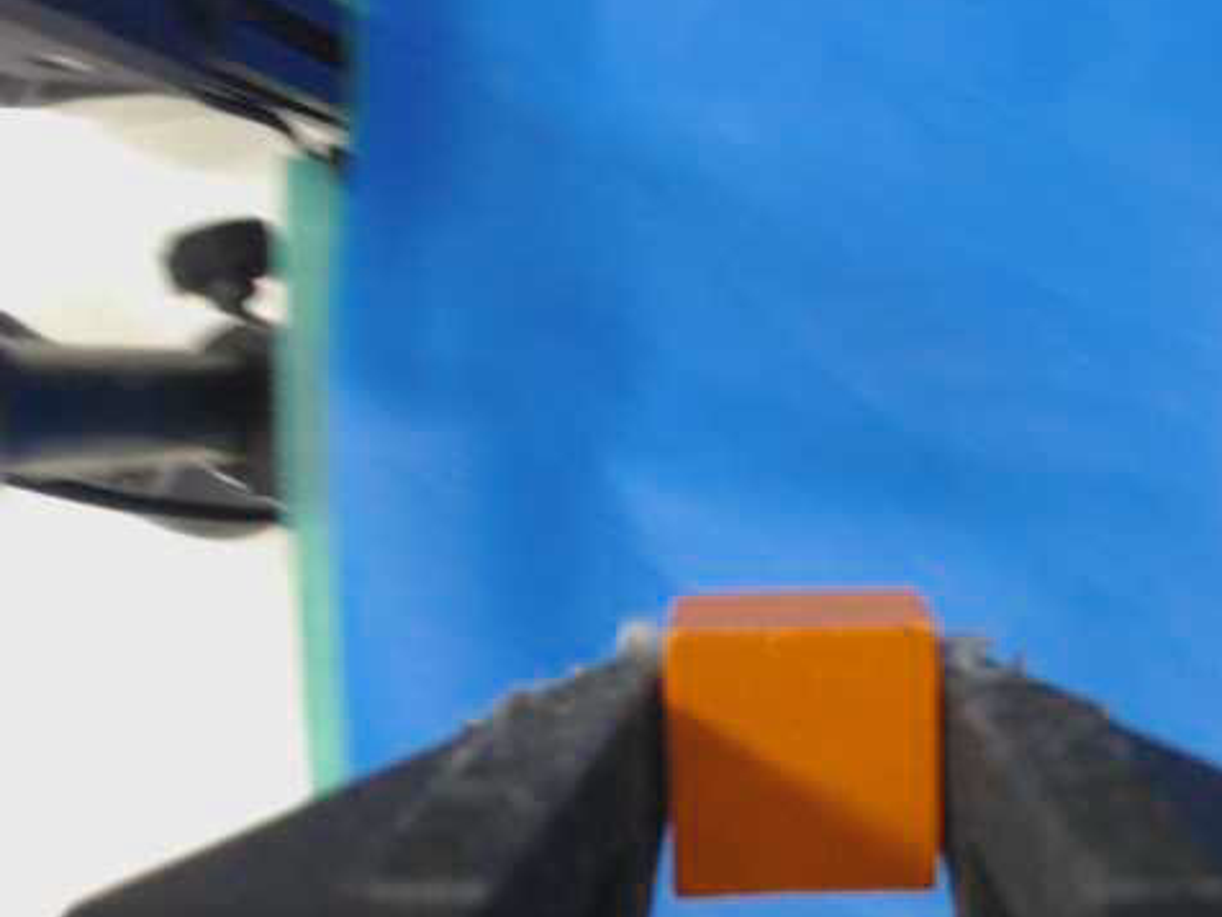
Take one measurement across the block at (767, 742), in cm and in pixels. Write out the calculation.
Actual span ≈ 2.2 cm
Endpoints: (668, 746), (937, 736)
Apparent span = sqrt((937 - 668)^2 + (746 - 736)^2) = 269 px
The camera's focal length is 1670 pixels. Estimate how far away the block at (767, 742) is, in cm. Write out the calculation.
Distance from the camera = focal length * actual span / apparent span = 1670 * 2.2 / 269 = 13.7 cm
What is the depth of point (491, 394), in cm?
36.6
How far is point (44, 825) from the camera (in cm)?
40.4
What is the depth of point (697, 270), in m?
0.361
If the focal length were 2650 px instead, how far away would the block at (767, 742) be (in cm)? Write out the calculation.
Distance from the camera = focal length * actual span / apparent span = 2650 * 2.2 / 269 = 21.7 cm
